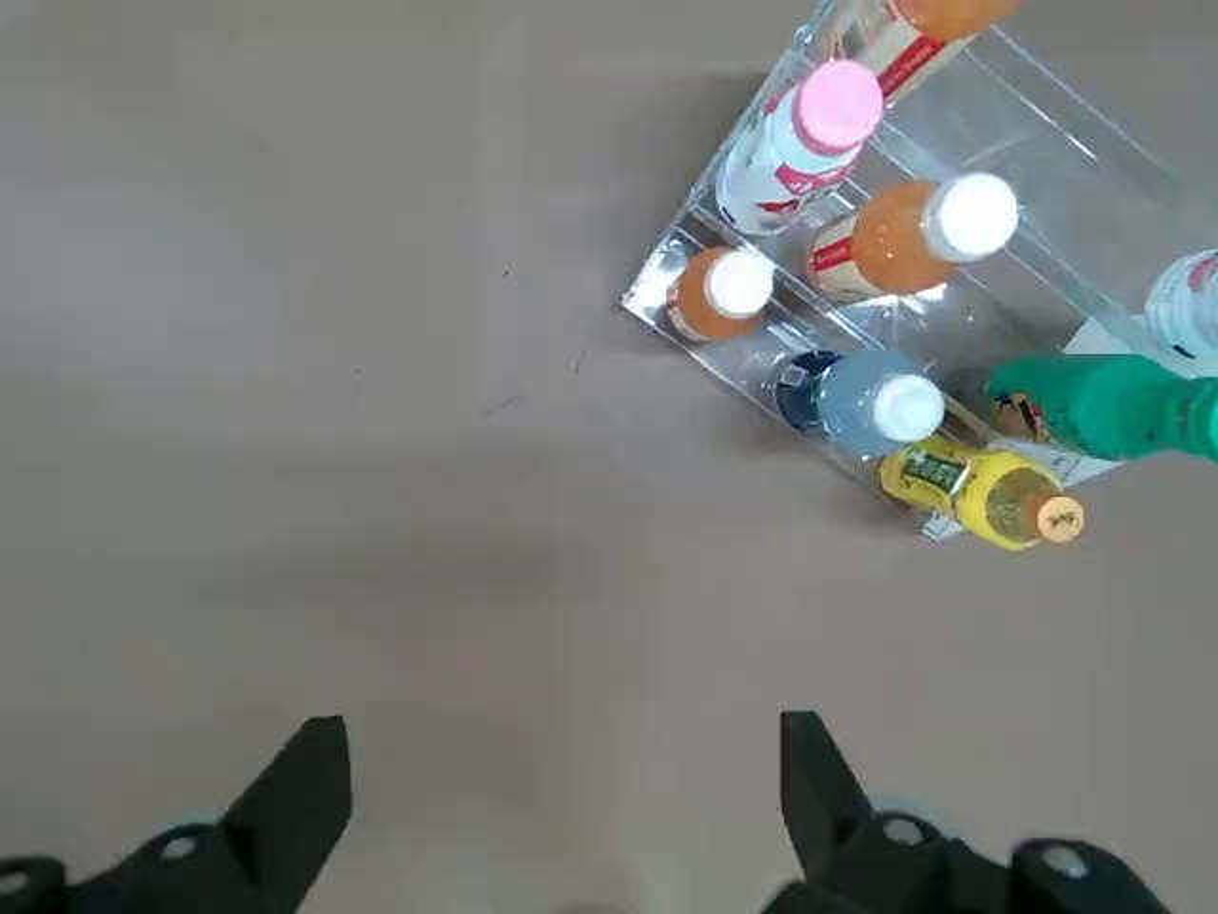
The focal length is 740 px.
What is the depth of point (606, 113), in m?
0.616
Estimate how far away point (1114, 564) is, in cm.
66.9
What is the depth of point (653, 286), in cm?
62.7
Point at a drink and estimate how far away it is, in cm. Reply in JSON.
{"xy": [906, 238], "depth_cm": 37.9}
